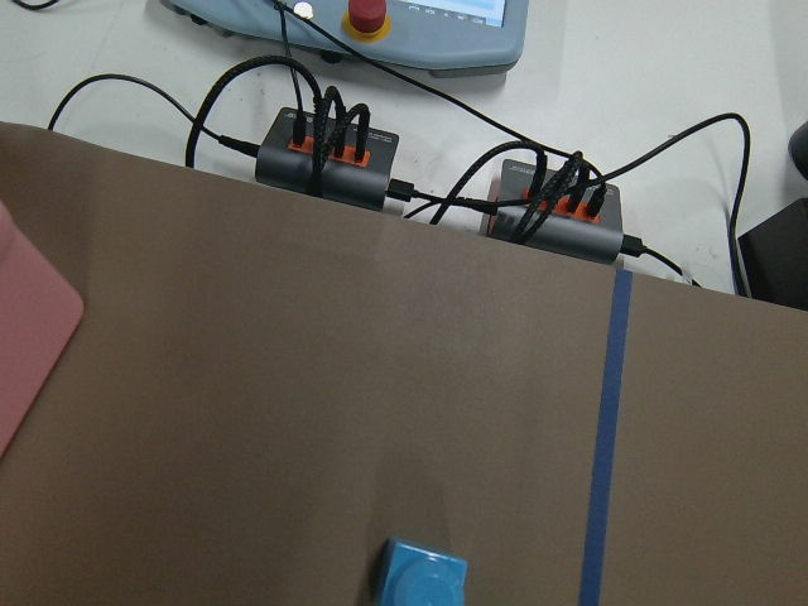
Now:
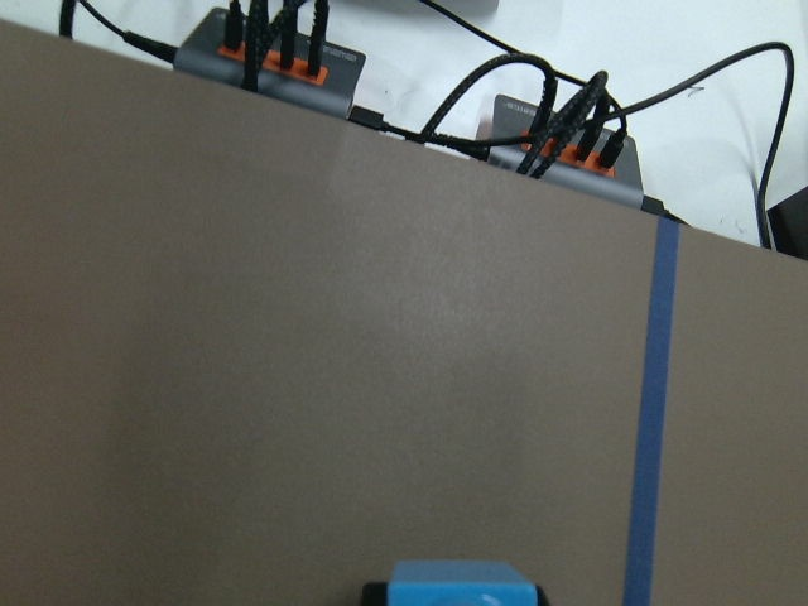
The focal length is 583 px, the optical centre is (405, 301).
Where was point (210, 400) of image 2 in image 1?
[304, 411]
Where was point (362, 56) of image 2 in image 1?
[396, 136]
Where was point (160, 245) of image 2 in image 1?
[267, 309]
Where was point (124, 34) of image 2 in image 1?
[219, 138]
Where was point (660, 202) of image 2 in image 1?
[640, 240]
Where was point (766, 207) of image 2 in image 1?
[737, 236]
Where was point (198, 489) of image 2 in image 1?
[301, 467]
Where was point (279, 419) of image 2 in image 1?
[349, 422]
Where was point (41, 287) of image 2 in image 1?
[195, 340]
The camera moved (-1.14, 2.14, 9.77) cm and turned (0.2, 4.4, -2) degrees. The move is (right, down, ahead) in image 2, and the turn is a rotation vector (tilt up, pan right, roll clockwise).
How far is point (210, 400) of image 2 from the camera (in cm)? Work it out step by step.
Same point in image 1: (304, 411)
Lens distortion: small
With the camera's turn undone = (304, 411) rotated by (-0.2, -4.4, 2) degrees = (253, 411)
Parallax in x = 253 − 210 = 43 px
Pixels from centre = 253 − 405 = -152 px
Depth = (focal length × move right − pixels from centre × move ahead) ÷ parallax = (583 × (-1.14) − (-152) × 9.77) ÷ 43 = (-664.62 − (-1485.04)) ÷ 43 = 820.42 ÷ 43 = 19.1 cm
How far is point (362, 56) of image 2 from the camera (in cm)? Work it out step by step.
Same point in image 1: (396, 136)
Lens distortion: small
With the camera's turn undone = (396, 136) rotated by (-0.2, -4.4, 2) degrees = (357, 137)
Parallax in y = 137 − 56 = 81 px
Pixels from centre = 137 − 301 = -164 px
Depth = (focal length × move down − pixels from centre × move ahead) ÷ parallax = (583 × 2.14 − (-164) × 9.77) ÷ 81 = (1247.62 − (-1602.28)) ÷ 81 = 2849.9 ÷ 81 = 35.2 cm
